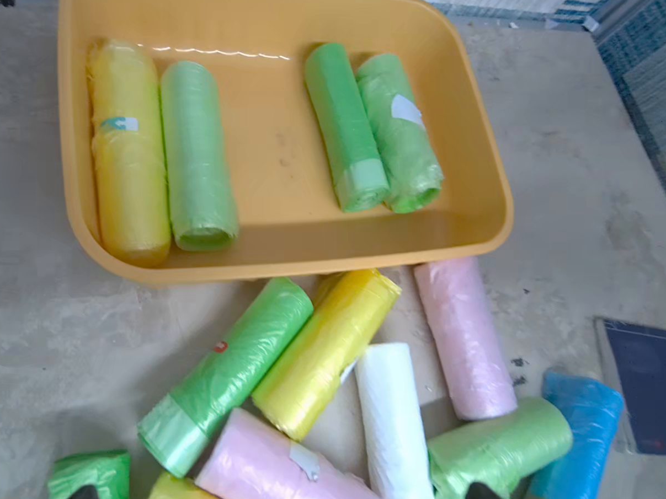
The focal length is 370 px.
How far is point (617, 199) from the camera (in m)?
0.476
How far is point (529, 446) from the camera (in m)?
0.292
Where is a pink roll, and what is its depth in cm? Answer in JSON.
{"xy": [263, 473], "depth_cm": 22.9}
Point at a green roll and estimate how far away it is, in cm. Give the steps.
Position in the image: (204, 216)
Edges: (181, 61), (208, 250)
Size in pixels = √((208 - 181)² + (250 - 61)²) = 191 px
Actual size ≈ 13.9 cm
Distance = focal length × actual size / size in pixels = 370 × 13.9 / 191 = 26.9 cm
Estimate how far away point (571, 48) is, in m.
0.537
